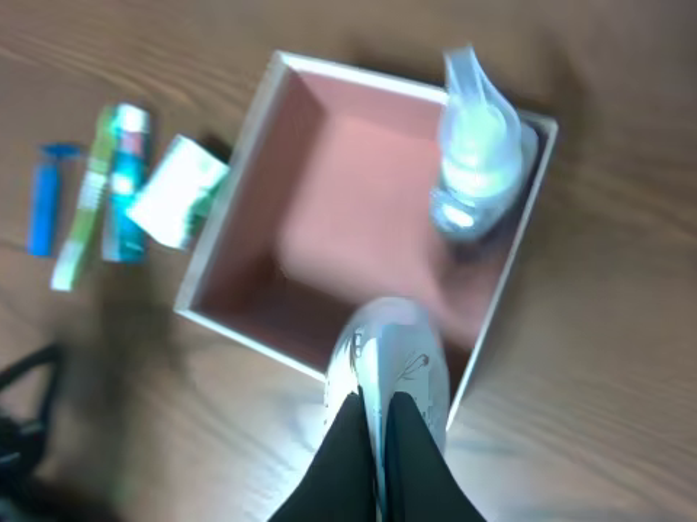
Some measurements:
<question>Which of the spot at x=360, y=409 and the spot at x=459, y=81 is the camera farther from?</question>
<answer>the spot at x=459, y=81</answer>
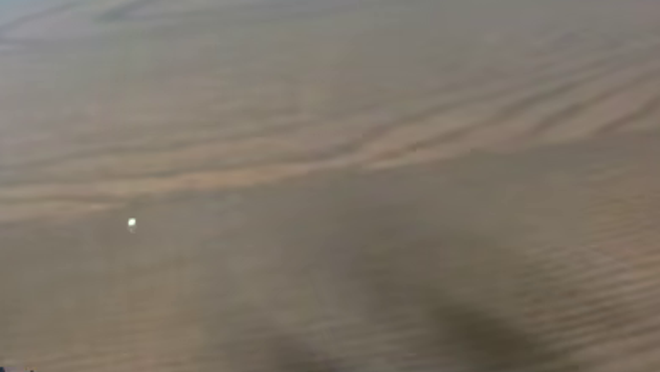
<question>Which of the spot at x=418, y=335 and the spot at x=466, y=198 is the camera farther from?</question>
<answer>the spot at x=466, y=198</answer>
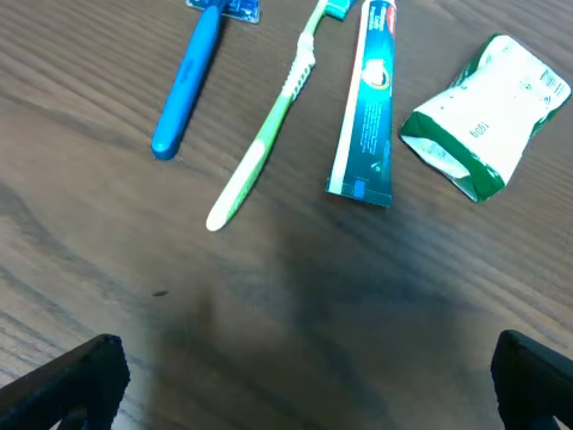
<question>Which of the spot at x=418, y=73 and the spot at x=548, y=338 is the camera farther from?</question>
<answer>the spot at x=418, y=73</answer>
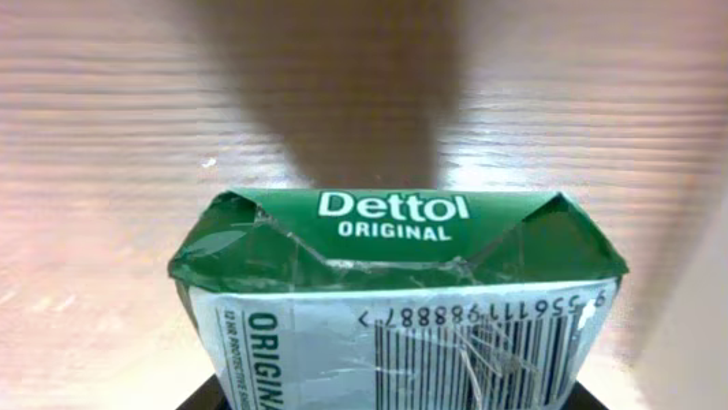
<question>Which of the spot at x=104, y=368 and the spot at x=94, y=220 is the camera farther from?</question>
<answer>the spot at x=104, y=368</answer>
